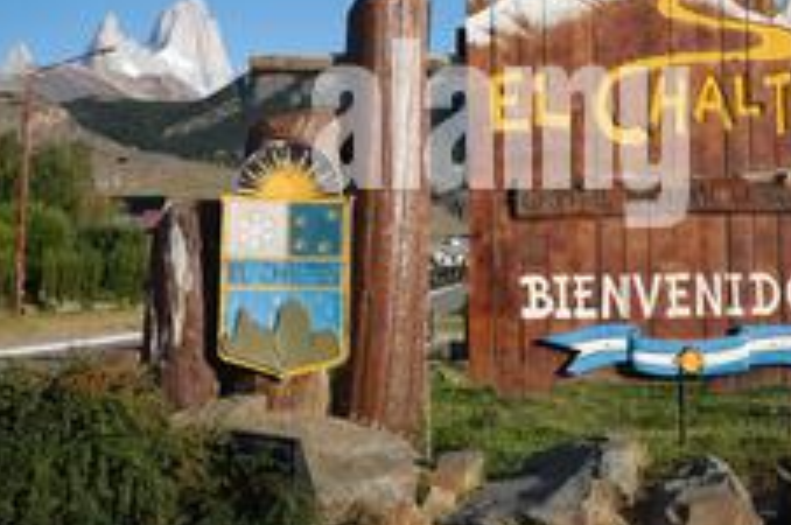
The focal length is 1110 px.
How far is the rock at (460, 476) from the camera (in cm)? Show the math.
Edge pixels: (430, 474), (484, 474)
Physical size ~ 30.3 cm
Apparent size = 484 - 430 = 54 px
Distance = focal length * physical size / apparent size = 1110 * 30.3 / 54 = 622.8 cm
